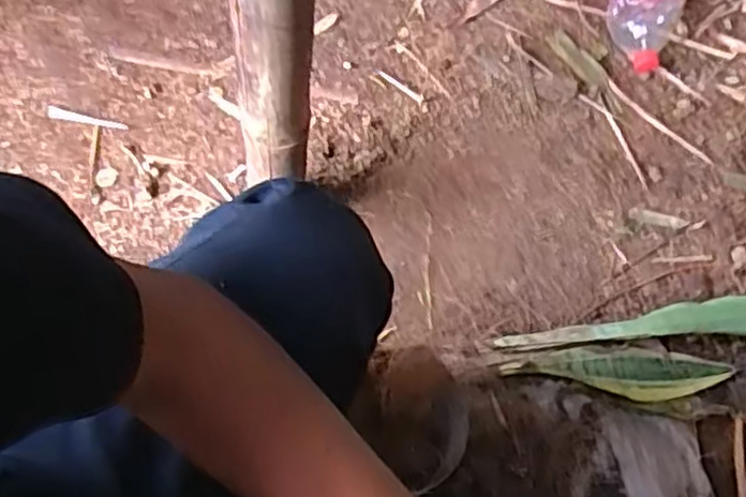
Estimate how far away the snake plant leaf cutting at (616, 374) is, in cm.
85.7
